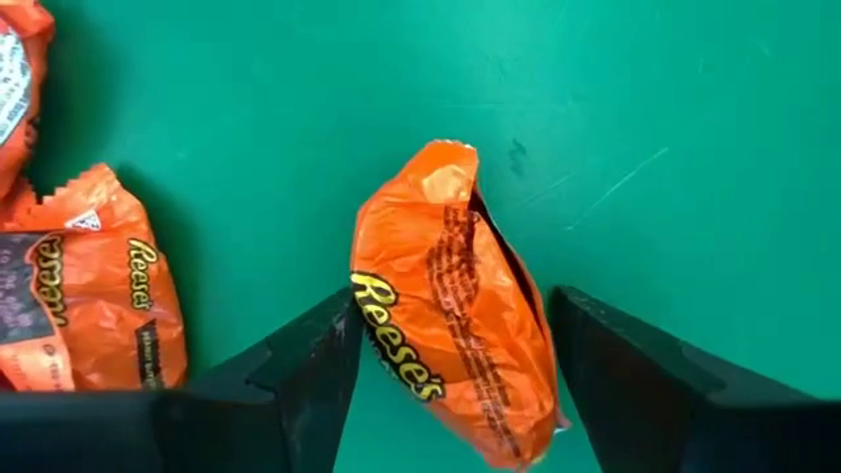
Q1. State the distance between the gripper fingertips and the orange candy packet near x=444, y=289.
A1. 2.4 centimetres

